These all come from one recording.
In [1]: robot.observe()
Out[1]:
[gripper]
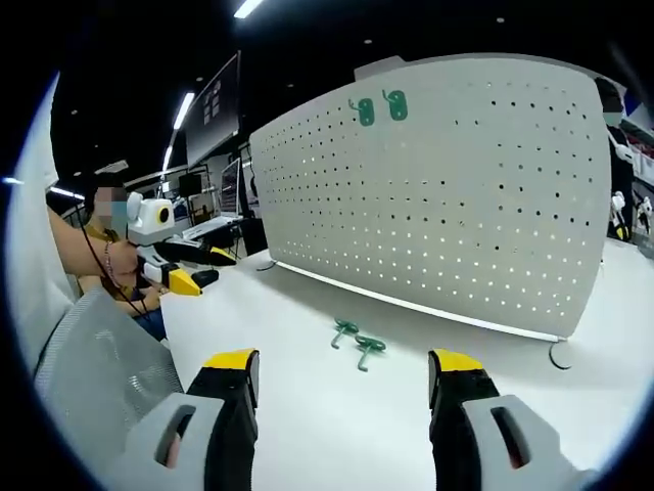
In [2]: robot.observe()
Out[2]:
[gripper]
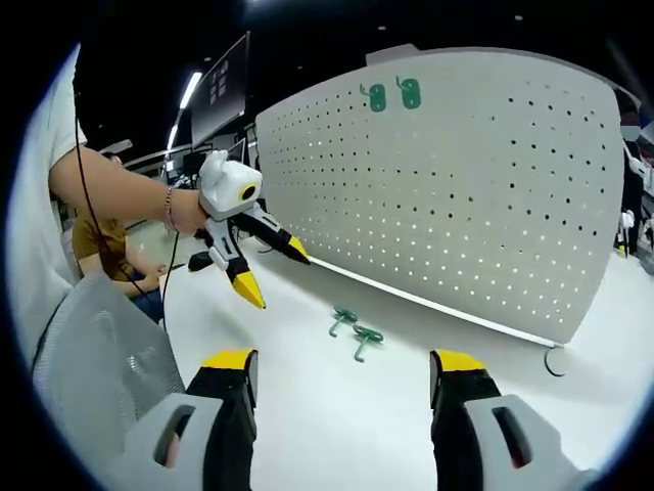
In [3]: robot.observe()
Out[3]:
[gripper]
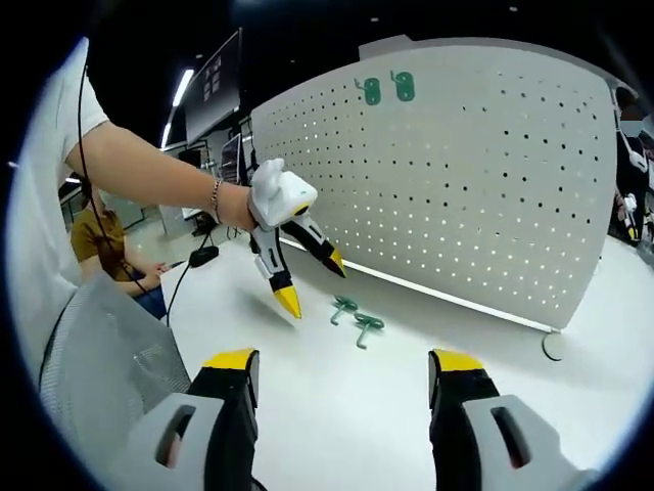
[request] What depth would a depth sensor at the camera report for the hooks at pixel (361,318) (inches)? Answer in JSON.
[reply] {"result_in": 11.4}
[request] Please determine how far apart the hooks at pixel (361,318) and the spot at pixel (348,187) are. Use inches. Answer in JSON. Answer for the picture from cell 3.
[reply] {"result_in": 8.4}
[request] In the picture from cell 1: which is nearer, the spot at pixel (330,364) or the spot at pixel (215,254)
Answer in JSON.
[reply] {"result": "spot at pixel (330,364)"}
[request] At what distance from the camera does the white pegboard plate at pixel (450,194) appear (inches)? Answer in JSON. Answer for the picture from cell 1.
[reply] {"result_in": 9.6}
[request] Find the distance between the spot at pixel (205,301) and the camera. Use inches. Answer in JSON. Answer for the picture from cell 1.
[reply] {"result_in": 17.1}
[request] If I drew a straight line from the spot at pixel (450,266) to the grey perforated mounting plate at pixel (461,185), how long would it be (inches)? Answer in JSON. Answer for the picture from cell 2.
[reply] {"result_in": 4.5}
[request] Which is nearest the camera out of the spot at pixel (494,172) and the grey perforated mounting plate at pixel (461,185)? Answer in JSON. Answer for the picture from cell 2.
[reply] {"result": "spot at pixel (494,172)"}
